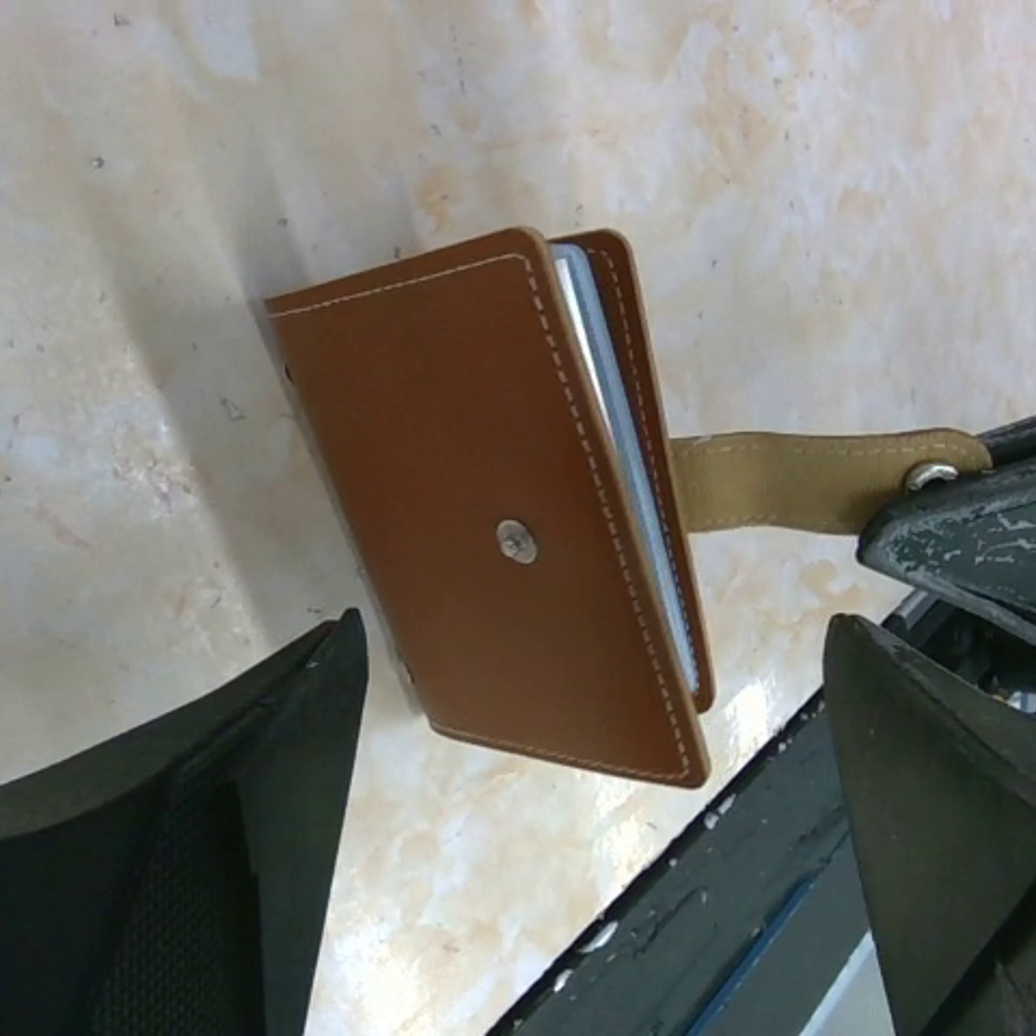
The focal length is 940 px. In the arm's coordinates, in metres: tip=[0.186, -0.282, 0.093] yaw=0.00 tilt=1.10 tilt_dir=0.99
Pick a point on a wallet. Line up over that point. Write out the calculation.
Wallet: at (523, 497)
Where the gripper would land: (321, 598)
Offset right in the image ≈ 0.003 m
Offset up in the image ≈ 0.023 m
Image right, in the arm's axes = (cos(yaw), sin(yaw)) = (cos(0.00), sin(0.00)) = (1.000, 0.000)
Image up, in the arm's axes = (-sin(yaw), cos(yaw)) = (0.000, 1.000)
Move = offset right × image right + offset up × image up = 0.003 × (1.000, 0.000) + 0.023 × (0.000, 1.000) = (0.003, 0.023) m
Goal = tip + move = (0.186, -0.282) + (0.003, 0.023) = (0.189, -0.259) m
Distance to move = √(0.003² + 0.023²) = 0.023 m
Lined up before moving (within 0.02 m)? 0.023 ≥ 0.02, so no
